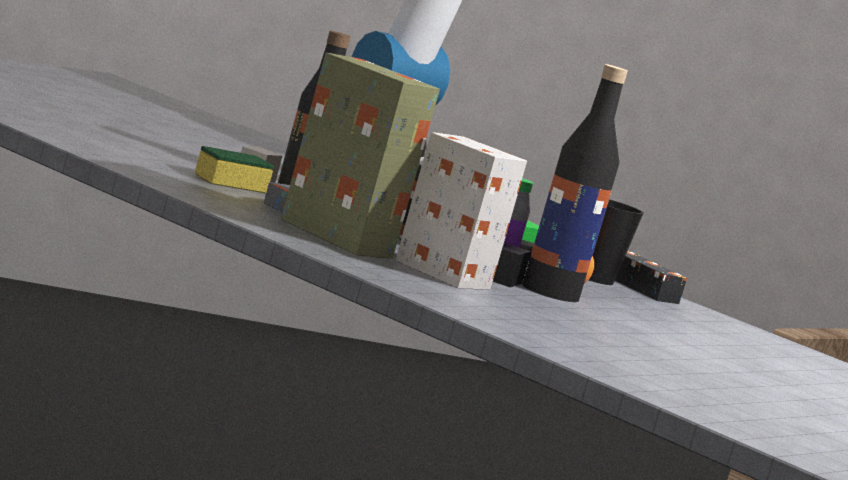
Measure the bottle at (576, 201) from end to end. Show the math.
True size: about 30.3 cm
Endpoints: (549, 297), (616, 67)
Size in the image = sqrt((616 - 549)^2 + (297 - 67)^2) = 240 px
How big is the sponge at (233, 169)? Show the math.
True size: about 9.9 cm
Endpoints: (197, 163), (270, 176)
Size in the image = sqrt((270 - 197)^2 + (176 - 163)^2) = 74 px
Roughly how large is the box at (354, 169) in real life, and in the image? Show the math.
True size: about 22.8 cm
Endpoints: (334, 244), (383, 67)
Size in the image = sqrt((383 - 334)^2 + (244 - 67)^2) = 184 px
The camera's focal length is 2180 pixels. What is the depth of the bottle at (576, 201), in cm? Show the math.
Depth = focal length * true size / size in the image = 2180 * 30.3 / 240 = 275.2 cm
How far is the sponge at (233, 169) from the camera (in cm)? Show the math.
Depth = focal length * true size / size in the image = 2180 * 9.9 / 74 = 291.6 cm
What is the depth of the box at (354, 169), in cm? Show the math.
Depth = focal length * true size / size in the image = 2180 * 22.8 / 184 = 270.1 cm
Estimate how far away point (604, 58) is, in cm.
608.3
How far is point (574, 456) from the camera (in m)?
5.38
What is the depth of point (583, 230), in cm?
276.1
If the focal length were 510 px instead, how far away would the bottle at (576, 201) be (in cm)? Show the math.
Depth = focal length * true size / size in the image = 510 * 30.3 / 240 = 64.4 cm
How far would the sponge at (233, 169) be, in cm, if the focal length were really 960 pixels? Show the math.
Depth = focal length * true size / size in the image = 960 * 9.9 / 74 = 128.4 cm
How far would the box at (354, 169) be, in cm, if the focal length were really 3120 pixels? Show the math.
Depth = focal length * true size / size in the image = 3120 * 22.8 / 184 = 386.6 cm
